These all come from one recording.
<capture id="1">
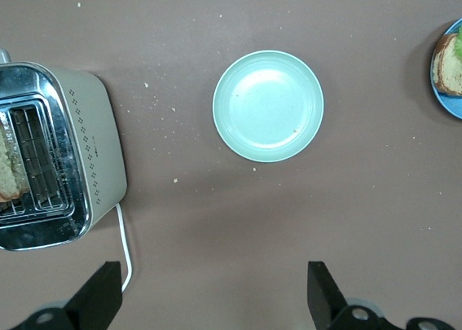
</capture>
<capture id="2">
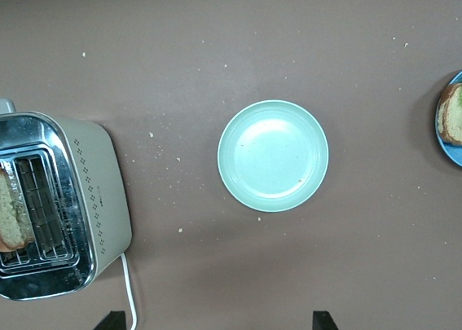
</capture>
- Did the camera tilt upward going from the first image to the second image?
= yes
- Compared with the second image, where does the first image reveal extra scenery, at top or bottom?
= bottom
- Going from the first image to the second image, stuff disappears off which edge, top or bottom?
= bottom
